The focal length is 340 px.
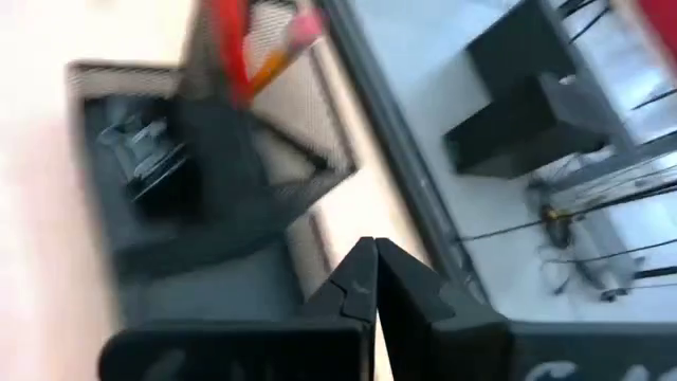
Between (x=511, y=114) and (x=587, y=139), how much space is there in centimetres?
41.8

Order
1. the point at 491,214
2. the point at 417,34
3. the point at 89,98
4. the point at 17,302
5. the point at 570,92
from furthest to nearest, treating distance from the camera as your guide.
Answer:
1. the point at 417,34
2. the point at 491,214
3. the point at 570,92
4. the point at 89,98
5. the point at 17,302

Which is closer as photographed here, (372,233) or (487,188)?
(372,233)

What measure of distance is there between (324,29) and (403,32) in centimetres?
185.0

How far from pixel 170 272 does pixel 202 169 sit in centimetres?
6.1

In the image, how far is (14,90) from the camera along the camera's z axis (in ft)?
0.615

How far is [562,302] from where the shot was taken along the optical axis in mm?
1796

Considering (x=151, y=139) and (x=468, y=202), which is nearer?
(x=151, y=139)

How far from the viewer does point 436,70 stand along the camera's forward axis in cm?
201.7

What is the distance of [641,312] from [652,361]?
2938mm

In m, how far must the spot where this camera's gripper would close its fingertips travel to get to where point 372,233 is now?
0.179

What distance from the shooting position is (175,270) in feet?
0.637

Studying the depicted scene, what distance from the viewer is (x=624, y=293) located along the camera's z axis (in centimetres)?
200.7

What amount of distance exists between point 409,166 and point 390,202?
1.47 inches

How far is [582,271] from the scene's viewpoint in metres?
1.971

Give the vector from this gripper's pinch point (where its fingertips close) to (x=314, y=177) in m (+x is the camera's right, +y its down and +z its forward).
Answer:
(-0.022, -0.025, 0.047)

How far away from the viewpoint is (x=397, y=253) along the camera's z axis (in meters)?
0.091

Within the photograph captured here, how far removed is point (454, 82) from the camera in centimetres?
208.3

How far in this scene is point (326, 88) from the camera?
0.175 m

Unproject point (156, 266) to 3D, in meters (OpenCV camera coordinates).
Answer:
(-0.102, 0.041, 0.189)

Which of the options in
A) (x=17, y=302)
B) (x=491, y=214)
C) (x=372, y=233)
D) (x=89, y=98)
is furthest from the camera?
(x=491, y=214)

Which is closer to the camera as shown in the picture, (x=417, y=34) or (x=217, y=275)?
(x=217, y=275)

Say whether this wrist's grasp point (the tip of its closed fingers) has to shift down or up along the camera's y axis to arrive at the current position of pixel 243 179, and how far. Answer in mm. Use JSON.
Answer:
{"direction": "up", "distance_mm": 25}

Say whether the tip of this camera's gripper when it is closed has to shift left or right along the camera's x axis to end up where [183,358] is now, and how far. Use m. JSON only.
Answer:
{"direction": "left", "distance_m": 0.027}

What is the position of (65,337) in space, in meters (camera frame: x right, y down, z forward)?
(-0.132, 0.069, 0.163)

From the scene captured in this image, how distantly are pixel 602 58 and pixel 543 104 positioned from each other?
118.4 cm

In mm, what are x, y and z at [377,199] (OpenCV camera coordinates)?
(33, 7, 306)
